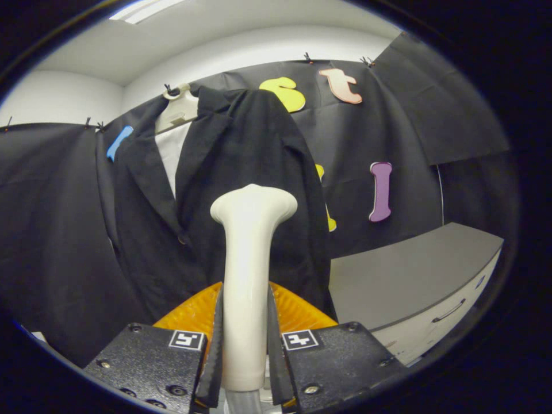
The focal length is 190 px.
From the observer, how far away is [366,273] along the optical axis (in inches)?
14.64

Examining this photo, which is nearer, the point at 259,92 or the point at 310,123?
the point at 259,92

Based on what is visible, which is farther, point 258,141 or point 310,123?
point 310,123

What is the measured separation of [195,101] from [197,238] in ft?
1.058

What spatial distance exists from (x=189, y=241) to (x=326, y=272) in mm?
238

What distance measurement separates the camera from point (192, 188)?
0.898 feet

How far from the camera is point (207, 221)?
0.279 meters

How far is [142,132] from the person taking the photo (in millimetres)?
281

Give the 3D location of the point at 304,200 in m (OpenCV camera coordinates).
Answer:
(0.045, -0.012, 0.289)

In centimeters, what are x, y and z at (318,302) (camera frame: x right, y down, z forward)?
(8.0, 18.6, 27.4)

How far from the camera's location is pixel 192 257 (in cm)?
26.6

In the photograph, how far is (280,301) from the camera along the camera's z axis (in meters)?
0.107

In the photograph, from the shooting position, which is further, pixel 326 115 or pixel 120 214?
pixel 326 115

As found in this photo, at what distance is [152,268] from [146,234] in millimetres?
74

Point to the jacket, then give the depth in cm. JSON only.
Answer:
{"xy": [219, 190], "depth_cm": 28.2}

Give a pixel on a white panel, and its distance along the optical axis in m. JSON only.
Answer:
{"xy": [173, 155], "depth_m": 0.283}

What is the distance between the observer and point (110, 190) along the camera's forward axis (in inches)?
27.19

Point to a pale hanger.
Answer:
(177, 109)

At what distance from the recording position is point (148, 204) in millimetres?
273

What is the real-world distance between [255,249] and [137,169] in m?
0.299
